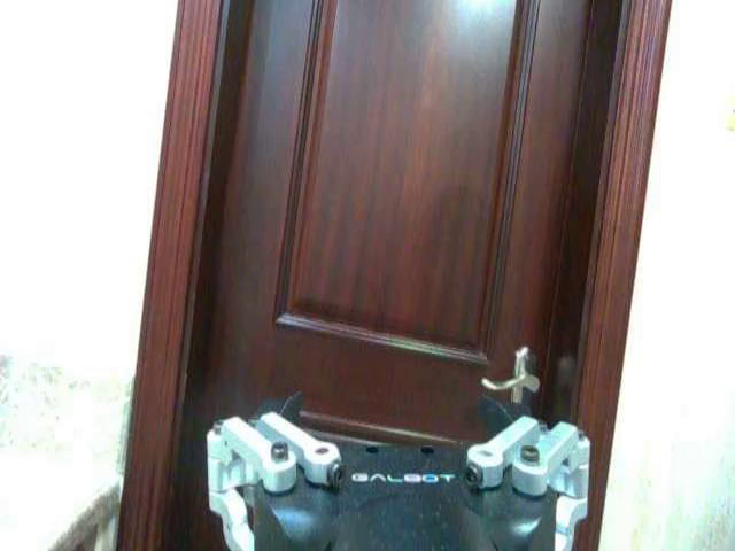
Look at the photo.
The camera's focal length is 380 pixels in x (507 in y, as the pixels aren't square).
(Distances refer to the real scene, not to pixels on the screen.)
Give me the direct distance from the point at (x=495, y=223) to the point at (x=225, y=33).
Somewhere around 56.7 cm.
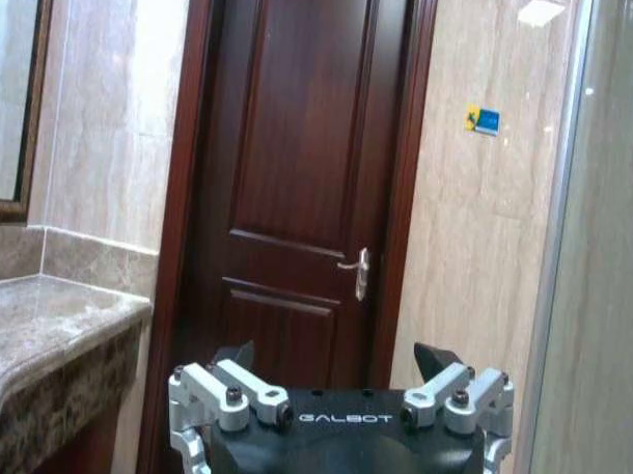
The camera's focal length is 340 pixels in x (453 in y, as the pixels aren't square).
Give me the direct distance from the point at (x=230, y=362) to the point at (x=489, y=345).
Somewhere around 125.9 cm.
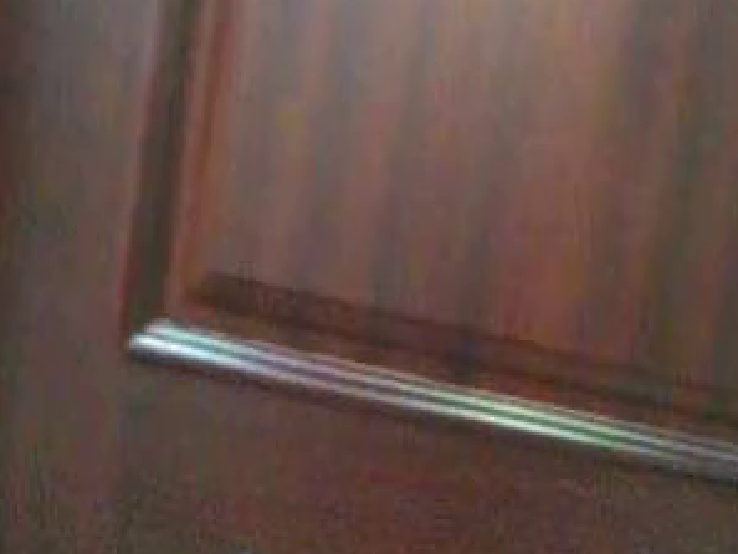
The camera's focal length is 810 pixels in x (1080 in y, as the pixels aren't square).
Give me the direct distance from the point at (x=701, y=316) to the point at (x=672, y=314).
Somewhere around 2.0 cm.
